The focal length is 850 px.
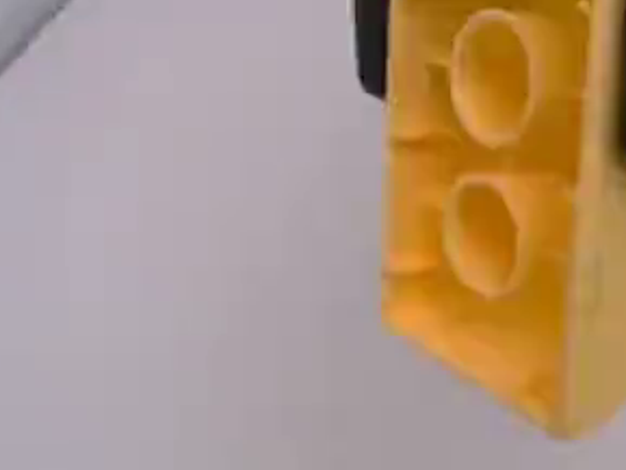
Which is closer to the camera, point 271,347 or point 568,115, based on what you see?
point 568,115

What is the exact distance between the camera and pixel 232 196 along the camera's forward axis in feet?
1.324

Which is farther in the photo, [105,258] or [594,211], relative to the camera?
[105,258]

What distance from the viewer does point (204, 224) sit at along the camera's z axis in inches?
15.64

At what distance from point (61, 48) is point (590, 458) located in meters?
0.343

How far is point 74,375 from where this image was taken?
0.365 meters

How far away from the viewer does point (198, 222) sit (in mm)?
399

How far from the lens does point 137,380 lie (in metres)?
0.359

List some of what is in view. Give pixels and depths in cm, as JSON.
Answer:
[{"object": "held yellow block", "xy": [494, 159], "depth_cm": 8.1}]

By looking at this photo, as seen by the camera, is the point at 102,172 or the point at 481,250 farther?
the point at 102,172

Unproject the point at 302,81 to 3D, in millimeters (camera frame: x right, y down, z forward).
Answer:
(-4, -78, 436)

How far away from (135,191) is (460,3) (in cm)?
34.4

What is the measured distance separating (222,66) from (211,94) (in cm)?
1.9

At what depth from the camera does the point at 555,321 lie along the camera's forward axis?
0.076 meters

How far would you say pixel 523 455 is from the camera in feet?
1.022

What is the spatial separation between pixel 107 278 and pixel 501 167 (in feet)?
1.077

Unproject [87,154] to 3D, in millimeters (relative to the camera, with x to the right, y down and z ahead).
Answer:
(-106, -38, 432)

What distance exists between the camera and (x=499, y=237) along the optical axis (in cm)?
8.2
